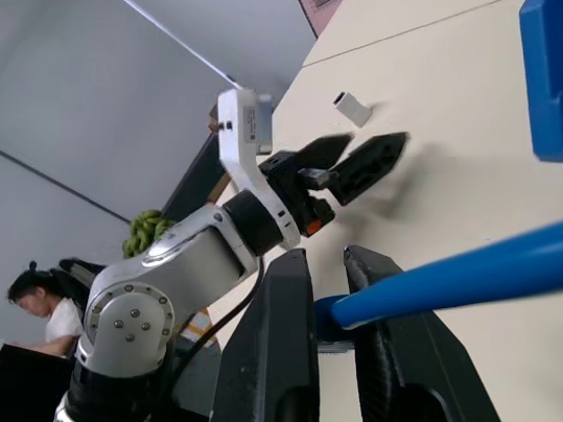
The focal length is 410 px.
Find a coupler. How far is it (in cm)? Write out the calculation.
Pixel: (353, 108)
Edges: (337, 96), (367, 120)
Size in pixels = √((367 − 337)² + (120 − 96)²) = 38 px
True size ≈ 3.7 cm
Distance = focal length × true size ÷ size in pixels = 410 × 3.7 ÷ 38 = 39.9 cm
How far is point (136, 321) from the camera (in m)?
0.25
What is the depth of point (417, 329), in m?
0.07
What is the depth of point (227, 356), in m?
0.07
